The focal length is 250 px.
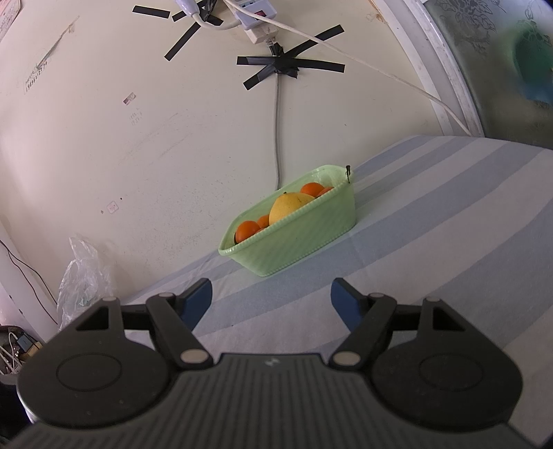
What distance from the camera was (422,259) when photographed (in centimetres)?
16.6

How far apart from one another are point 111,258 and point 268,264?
535mm

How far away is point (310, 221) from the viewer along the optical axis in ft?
0.837

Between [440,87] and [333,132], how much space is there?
10.09 inches

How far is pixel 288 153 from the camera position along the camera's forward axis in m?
0.491

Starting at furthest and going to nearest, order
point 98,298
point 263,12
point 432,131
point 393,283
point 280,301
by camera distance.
point 98,298 > point 432,131 > point 263,12 > point 280,301 > point 393,283

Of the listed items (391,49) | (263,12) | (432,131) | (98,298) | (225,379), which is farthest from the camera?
(98,298)

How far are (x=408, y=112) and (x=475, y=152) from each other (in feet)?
0.861

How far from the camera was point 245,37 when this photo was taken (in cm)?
41.1

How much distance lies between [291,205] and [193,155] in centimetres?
31.0

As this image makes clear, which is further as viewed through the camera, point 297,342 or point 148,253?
point 148,253

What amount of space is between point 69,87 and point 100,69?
111 mm

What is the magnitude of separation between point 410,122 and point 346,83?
0.159 metres

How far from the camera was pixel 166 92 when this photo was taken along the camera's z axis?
0.453 metres

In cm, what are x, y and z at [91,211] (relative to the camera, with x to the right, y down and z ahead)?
(-46.8, -2.5, 55.1)

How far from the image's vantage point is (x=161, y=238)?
0.568 meters

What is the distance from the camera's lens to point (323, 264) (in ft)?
0.791

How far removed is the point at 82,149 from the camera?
49.4 cm

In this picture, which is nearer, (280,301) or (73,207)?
(280,301)

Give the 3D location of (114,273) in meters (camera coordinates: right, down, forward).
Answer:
(-0.423, 0.139, 0.594)

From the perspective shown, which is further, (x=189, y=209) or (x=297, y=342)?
(x=189, y=209)

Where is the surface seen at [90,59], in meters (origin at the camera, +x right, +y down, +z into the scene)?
(-0.441, -0.396, 0.414)

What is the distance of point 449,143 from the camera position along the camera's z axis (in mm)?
305
